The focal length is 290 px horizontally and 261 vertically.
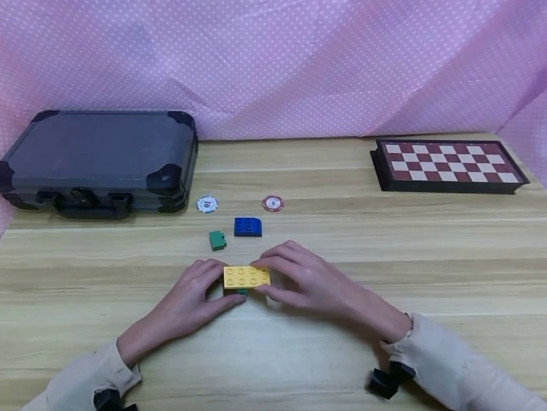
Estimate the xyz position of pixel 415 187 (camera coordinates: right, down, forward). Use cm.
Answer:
(25.9, -3.7, 57.2)

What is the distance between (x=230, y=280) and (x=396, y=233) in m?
0.296

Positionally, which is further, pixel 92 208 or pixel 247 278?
pixel 92 208

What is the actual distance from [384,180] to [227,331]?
0.409m

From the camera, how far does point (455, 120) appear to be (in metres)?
0.660

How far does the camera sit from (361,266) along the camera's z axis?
486 millimetres

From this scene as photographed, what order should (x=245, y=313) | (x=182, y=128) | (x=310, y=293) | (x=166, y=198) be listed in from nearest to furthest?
(x=310, y=293) < (x=245, y=313) < (x=166, y=198) < (x=182, y=128)

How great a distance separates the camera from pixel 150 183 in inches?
17.26

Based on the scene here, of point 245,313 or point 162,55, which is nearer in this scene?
point 245,313

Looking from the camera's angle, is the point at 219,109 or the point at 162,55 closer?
the point at 162,55

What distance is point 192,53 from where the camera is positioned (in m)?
0.488

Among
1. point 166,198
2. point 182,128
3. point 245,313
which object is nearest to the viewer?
point 245,313

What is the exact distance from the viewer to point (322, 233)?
51.2 centimetres

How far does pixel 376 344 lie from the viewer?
16.01 inches

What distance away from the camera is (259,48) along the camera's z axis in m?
0.489

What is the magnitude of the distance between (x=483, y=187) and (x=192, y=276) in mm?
539

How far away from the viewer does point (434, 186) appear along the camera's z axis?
22.63 inches

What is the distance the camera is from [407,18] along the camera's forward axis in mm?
491

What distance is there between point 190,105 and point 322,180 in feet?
1.022

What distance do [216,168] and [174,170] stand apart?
0.146 metres

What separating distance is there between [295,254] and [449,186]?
0.358 metres

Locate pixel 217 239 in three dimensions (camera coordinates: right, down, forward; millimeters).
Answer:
(-93, 62, 480)

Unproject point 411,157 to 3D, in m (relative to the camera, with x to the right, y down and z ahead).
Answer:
(0.262, -0.102, 0.593)
